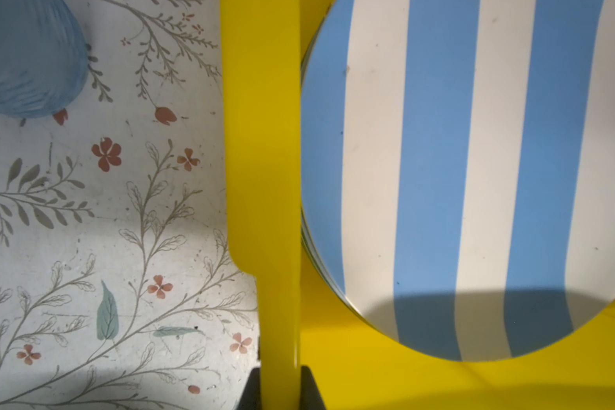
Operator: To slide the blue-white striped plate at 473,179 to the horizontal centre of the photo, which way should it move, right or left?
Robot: Left
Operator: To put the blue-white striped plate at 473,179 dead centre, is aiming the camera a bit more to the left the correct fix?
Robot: No
